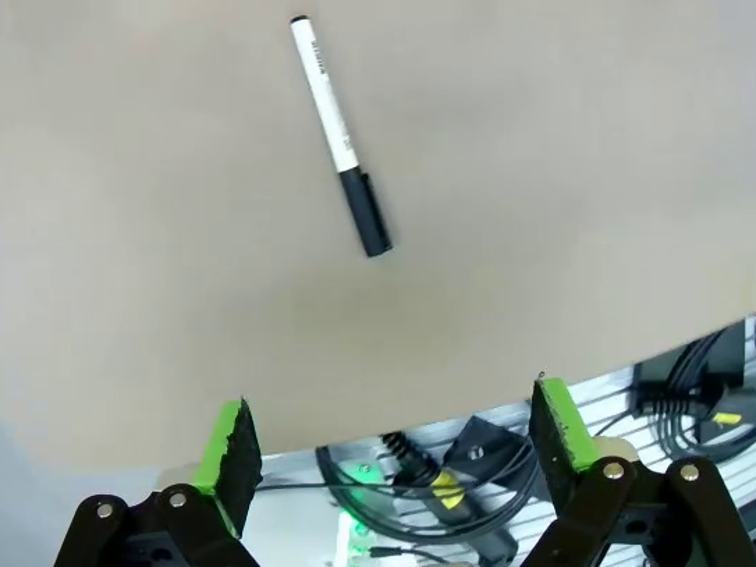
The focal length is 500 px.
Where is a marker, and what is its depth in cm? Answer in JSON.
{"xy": [339, 140], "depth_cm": 26.9}
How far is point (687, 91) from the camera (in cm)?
24.6
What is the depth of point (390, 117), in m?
0.27
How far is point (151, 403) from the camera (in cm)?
33.2
